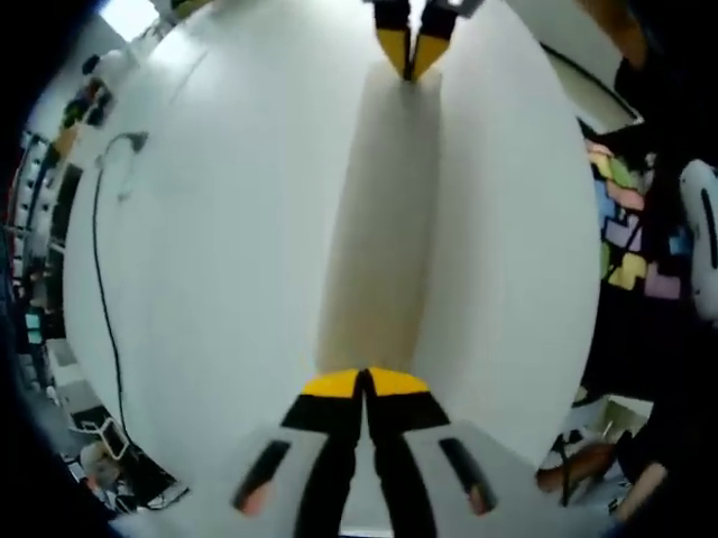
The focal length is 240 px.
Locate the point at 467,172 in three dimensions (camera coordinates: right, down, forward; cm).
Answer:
(7.5, -6.9, 15.3)

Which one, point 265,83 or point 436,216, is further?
point 265,83

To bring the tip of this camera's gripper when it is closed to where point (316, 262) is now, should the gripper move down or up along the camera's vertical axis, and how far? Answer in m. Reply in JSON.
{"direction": "up", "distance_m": 0.052}

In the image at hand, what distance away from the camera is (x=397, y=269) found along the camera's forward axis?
13.3 cm

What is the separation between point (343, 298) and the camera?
134mm

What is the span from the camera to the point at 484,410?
138 mm

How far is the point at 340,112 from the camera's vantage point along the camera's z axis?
16.5 centimetres

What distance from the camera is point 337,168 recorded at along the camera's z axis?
16.1 cm

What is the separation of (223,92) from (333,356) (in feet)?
1.007

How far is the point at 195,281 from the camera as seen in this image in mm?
164

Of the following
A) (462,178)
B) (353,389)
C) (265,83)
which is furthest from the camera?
(265,83)

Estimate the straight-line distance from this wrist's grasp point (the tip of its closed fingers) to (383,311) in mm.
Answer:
28

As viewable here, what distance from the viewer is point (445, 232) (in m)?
0.151

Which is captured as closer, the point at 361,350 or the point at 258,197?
the point at 361,350

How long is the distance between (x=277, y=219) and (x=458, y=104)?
0.180 metres

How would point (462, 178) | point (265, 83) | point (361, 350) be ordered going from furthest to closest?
point (265, 83) → point (462, 178) → point (361, 350)

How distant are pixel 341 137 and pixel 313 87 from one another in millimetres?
74

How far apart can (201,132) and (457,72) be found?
10.91 inches

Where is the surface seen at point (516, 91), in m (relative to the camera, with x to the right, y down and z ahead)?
(0.158, -0.182, 0.155)

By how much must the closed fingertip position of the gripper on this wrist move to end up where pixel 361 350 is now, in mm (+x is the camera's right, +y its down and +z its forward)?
(0, -1, 5)

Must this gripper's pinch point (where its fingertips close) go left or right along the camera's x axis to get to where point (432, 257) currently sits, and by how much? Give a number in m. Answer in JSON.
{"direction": "right", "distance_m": 0.046}

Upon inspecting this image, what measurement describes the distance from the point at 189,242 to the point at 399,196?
185 mm

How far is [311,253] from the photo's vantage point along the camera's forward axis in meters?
0.157

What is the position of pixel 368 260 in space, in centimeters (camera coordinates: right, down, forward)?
(0.1, -0.3, 13.4)

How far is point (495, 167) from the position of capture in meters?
0.152

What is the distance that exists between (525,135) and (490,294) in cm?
15.0

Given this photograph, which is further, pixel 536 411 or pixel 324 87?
pixel 324 87
